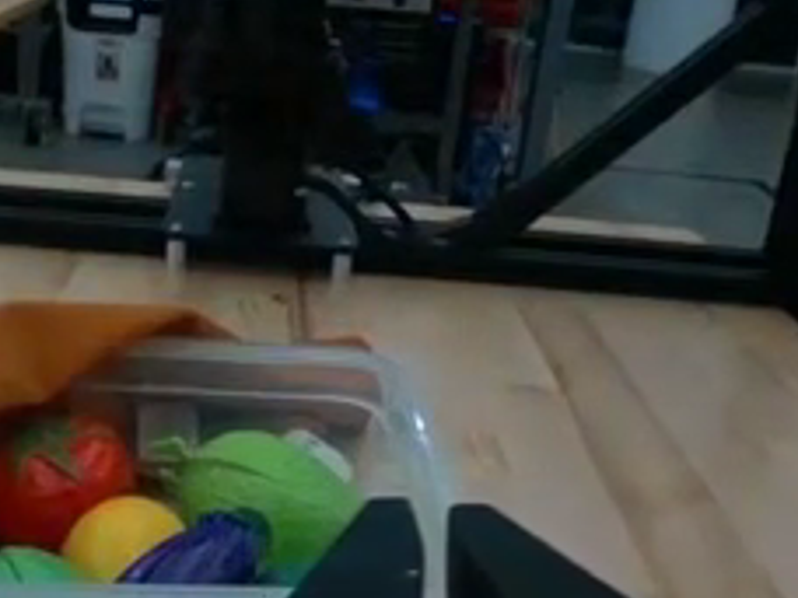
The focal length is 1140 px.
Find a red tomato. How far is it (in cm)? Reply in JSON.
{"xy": [50, 480], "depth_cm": 38.0}
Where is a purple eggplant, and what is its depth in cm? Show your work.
Location: (208, 554)
Edge pixels: (148, 549), (264, 549)
Size in the image = 264 - 148 = 116 px
Actual size ≈ 3.5 cm
Depth = focal length × actual size / size in the image = 1140 × 3.5 / 116 = 34.4 cm
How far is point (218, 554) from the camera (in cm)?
33.5
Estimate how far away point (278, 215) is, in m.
0.74
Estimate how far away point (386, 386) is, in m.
0.42
